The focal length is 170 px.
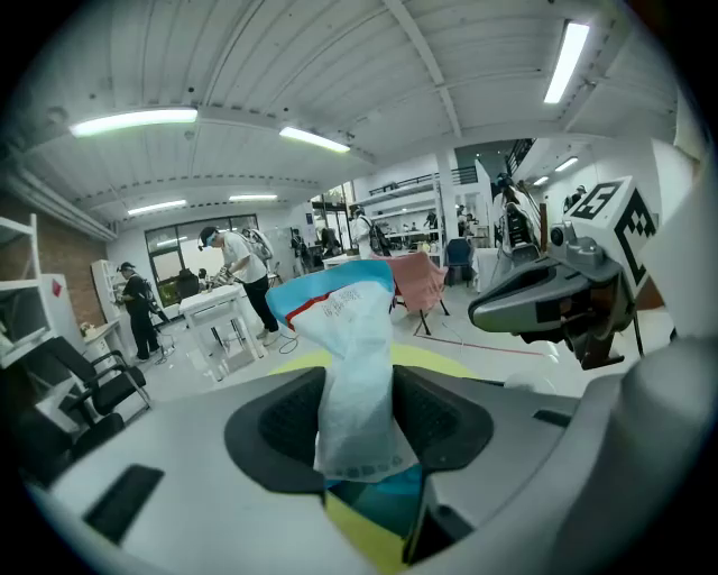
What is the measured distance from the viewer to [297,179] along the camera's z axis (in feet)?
14.186

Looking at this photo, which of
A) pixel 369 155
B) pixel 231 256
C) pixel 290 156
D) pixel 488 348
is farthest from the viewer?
pixel 369 155

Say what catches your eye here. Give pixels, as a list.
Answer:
- white-and-blue packet [353,349]

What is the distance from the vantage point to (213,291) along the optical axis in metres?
1.624

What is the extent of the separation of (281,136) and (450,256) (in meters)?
3.895

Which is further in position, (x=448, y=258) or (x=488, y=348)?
(x=448, y=258)

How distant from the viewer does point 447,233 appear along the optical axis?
353.2 cm

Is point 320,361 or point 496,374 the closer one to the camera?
point 320,361

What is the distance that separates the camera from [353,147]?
3.131m

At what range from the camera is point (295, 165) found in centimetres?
346.8

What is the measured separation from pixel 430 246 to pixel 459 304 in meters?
1.542

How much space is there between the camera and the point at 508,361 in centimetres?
114.5

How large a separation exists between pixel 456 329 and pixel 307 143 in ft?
12.912

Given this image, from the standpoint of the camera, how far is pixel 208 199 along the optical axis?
3.467m

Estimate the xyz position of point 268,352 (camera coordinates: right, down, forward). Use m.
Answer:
(-1.063, 0.798, 1.815)

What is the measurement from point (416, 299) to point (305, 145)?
3438mm

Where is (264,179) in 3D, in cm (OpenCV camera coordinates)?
(-242.9, -273.5, 366.7)

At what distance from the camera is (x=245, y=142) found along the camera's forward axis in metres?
2.033
